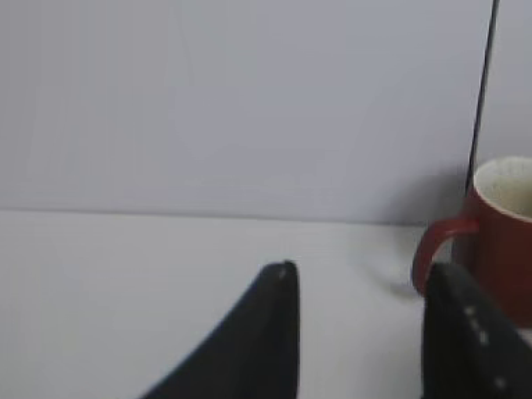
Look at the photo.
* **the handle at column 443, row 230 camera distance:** 16.5 in.
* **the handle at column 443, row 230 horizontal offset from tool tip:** 2.2 in to the right.
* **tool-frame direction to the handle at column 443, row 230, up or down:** Down.
